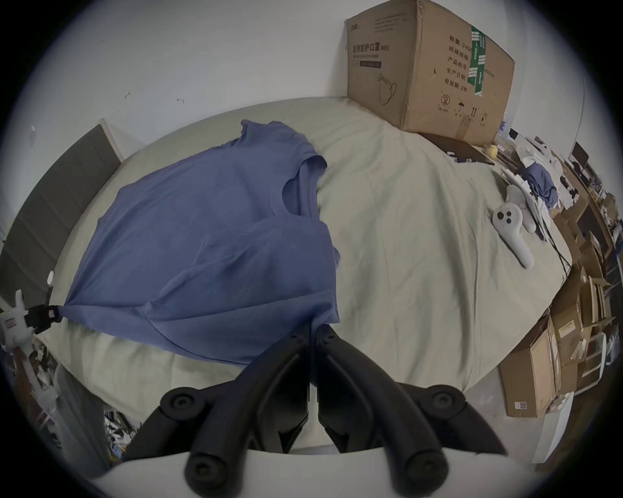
### How far do you reckon the spot at 296,162 is from the spot at 283,119? (Unit: meters)
About 0.368 m

### Let me know the depth of the spot at 296,162. (Unit: meters)
About 0.283 m

### What is the Euclidean distance between the spot at 398,183 and the spot at 397,230? (Unit: meters)
About 0.114 m

